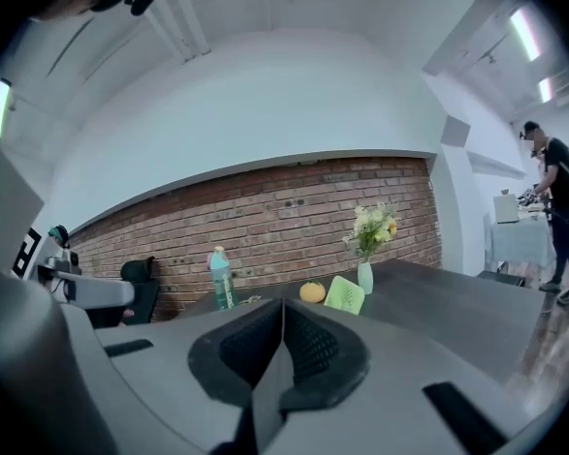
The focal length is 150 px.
**What's the range from the camera to the spot at pixel 154,202?**
84.9 cm or so.

**Is the spot at pixel 222,156 at less than 100 cm from the camera?**
Yes

**which one closer to camera, the spot at pixel 347,175 or the spot at pixel 331,285?**
That's the spot at pixel 331,285.

**The spot at pixel 338,129 further away than the spot at pixel 160,277?**
No

